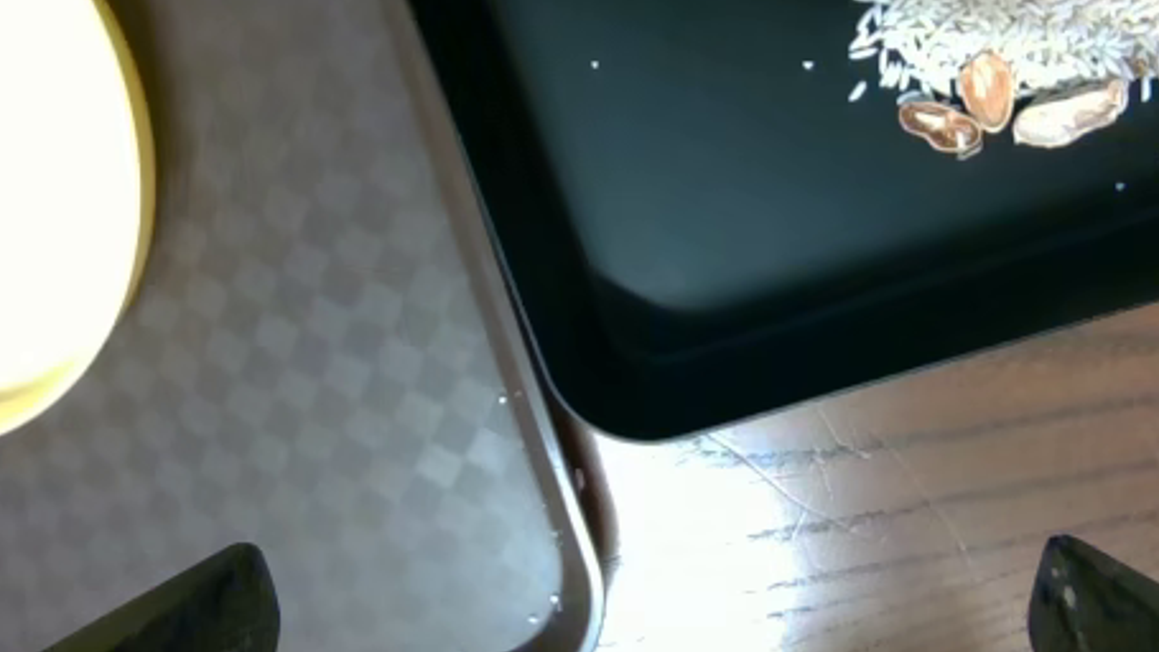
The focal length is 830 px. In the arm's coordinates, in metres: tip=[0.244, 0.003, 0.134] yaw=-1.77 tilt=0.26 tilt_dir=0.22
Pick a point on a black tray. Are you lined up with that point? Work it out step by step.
Black tray: at (760, 255)
Spot straight below the gripper: (694, 339)
Error right in the image ~ 0.018 m
Error up in the image ~ 0.025 m
Image right, in the arm's axes = (cos(yaw), sin(yaw)) = (cos(-1.77), sin(-1.77)) = (-0.198, -0.980)
Image up, in the arm's axes = (-sin(yaw), cos(yaw)) = (0.980, -0.198)
Move = error right * image right + error up * image up = 0.018 * (-0.198, -0.980) + 0.025 * (0.980, -0.198) = (0.021, -0.023) m
Goal = tip + move = (0.244, 0.003) + (0.021, -0.023) = (0.265, -0.020) m
Length of the move = sqrt(0.021**2 + (-0.023)**2) = 0.031 m
Lined up (within 0.02 m)? 0.031 >= 0.02, so no
